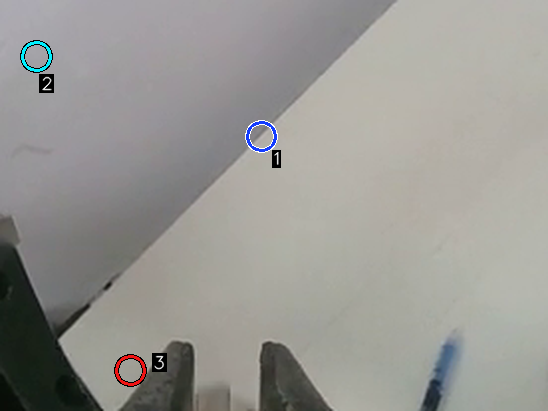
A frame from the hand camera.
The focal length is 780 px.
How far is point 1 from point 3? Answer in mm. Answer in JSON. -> {"value_mm": 256}
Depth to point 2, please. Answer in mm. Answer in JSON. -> {"value_mm": 670}
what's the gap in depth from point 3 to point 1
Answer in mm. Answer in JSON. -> {"value_mm": 117}
